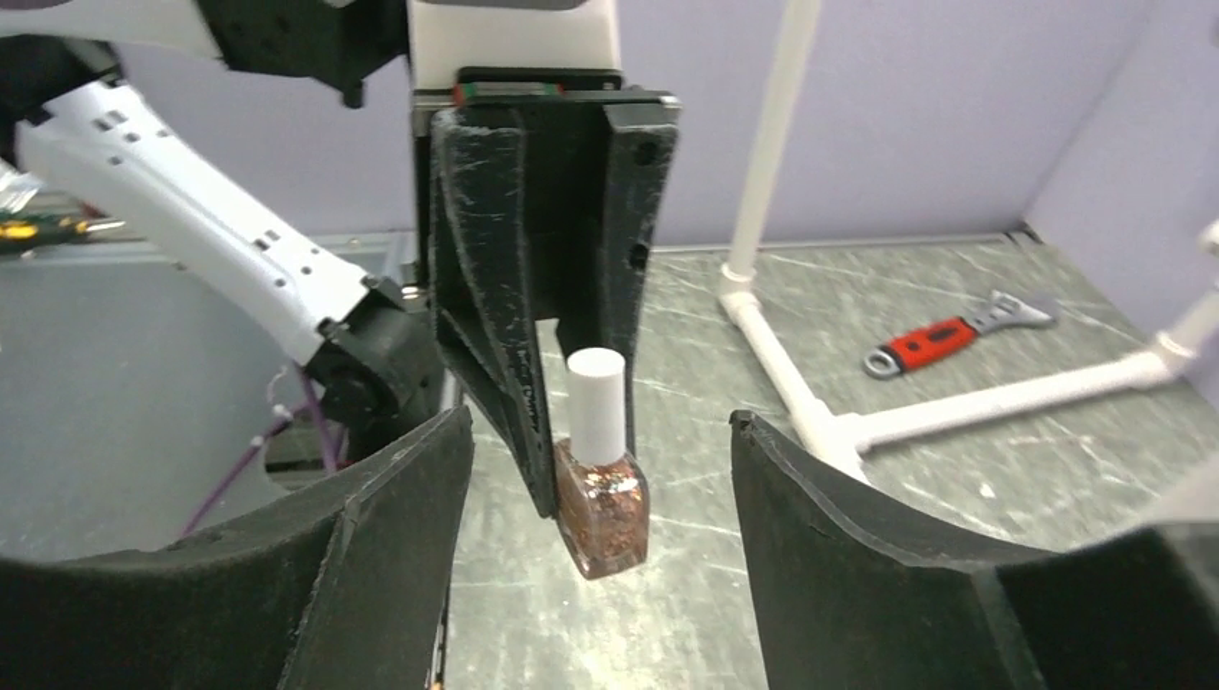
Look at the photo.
The cap seen at <595, 391> wider than 3 centimeters?
=> no
In this photo, which way must the bottle travel vertically to reach the cap seen at <595, 391>: up or down?
=> up
